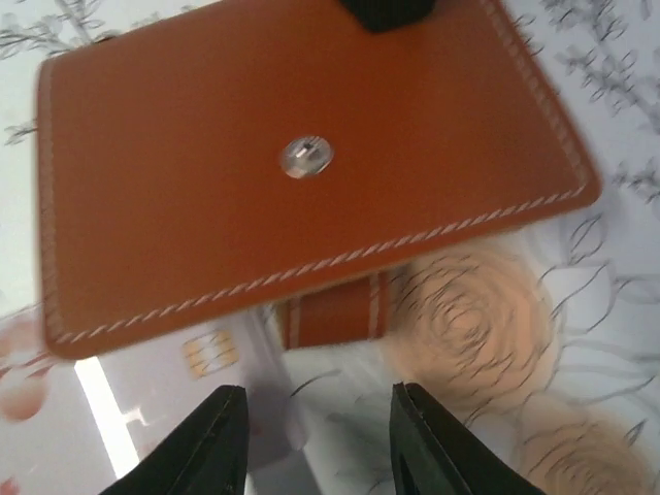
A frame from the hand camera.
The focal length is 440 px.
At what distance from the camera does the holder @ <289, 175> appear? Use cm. Roughly 8.3 cm.
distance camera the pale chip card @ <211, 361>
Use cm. Around 10.3 cm.
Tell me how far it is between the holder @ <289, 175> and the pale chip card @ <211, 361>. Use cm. Looks like 4.9 cm.
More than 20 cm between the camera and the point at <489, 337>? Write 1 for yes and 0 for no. 0
